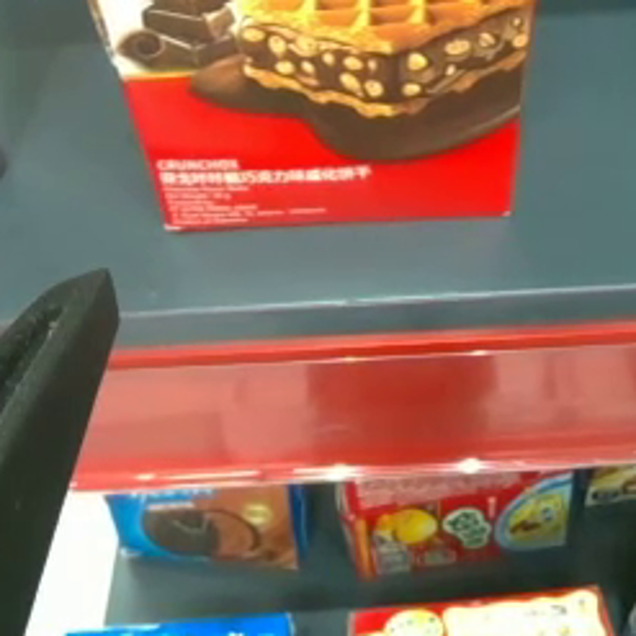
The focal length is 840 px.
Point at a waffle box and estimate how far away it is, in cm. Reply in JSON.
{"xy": [315, 6], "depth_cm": 18.7}
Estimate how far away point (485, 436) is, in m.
0.220
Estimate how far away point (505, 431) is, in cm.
22.0
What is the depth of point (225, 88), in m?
0.202
